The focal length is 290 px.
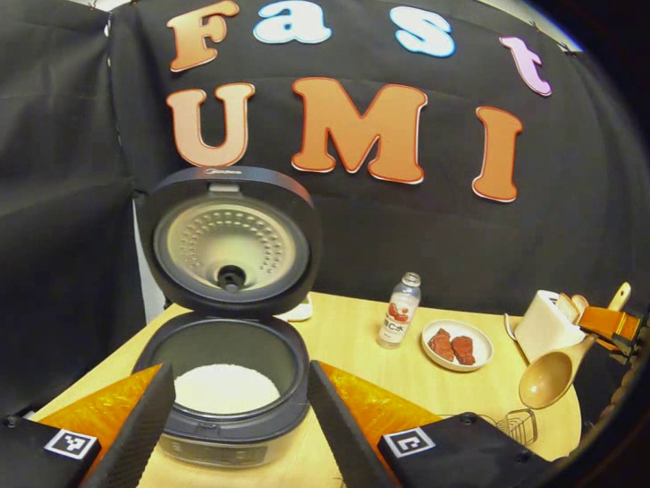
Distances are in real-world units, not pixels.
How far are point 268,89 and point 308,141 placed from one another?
0.22 metres

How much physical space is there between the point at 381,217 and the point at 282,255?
19.72 inches

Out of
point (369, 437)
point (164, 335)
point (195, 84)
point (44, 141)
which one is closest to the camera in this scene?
point (369, 437)

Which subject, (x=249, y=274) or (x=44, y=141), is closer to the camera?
(x=249, y=274)

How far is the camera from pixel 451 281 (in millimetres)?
836

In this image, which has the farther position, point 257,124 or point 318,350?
point 257,124

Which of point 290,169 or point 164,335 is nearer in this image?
point 164,335

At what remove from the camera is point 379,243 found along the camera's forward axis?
0.84m

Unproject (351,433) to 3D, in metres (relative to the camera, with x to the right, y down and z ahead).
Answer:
(0.016, 0.076, 0.082)

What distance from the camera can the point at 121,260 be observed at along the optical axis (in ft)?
3.17

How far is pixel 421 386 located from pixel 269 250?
435 mm

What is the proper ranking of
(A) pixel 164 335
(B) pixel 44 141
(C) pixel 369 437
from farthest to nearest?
(B) pixel 44 141 > (A) pixel 164 335 > (C) pixel 369 437

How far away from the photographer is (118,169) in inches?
34.07

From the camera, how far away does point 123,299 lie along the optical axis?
1.03 metres

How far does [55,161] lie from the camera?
54.9 cm

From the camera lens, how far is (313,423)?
0.39 meters

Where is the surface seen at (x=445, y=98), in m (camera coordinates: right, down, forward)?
(0.381, -0.447, 0.664)

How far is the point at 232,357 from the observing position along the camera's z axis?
0.45 m

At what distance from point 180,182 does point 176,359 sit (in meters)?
0.32

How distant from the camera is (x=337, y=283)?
0.91 m

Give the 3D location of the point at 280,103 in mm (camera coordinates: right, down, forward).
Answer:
(-101, -471, 747)

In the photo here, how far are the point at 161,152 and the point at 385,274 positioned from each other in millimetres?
961

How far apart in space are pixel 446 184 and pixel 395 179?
0.15 metres
